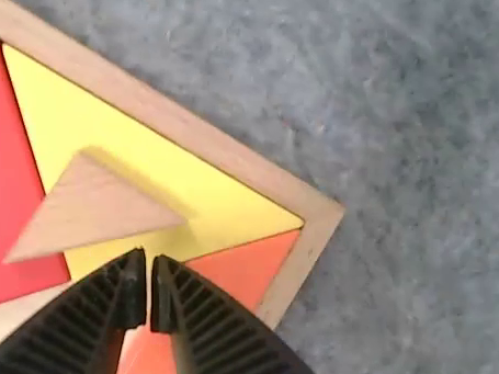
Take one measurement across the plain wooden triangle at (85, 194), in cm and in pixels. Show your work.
Real size ≈ 2.5 cm
Endpoints: (76, 154), (96, 242)
Size in pixels = √((96 − 76)² + (242 − 154)²) = 90 px
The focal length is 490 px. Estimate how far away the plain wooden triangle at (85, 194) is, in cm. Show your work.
Depth = focal length × real size ÷ size in pixels = 490 × 2.5 ÷ 90 = 13.6 cm
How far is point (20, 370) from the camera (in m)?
0.086
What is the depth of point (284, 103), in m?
0.151
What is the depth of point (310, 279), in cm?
15.9
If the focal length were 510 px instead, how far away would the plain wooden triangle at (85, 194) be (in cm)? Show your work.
Depth = focal length × real size ÷ size in pixels = 510 × 2.5 ÷ 90 = 14.2 cm
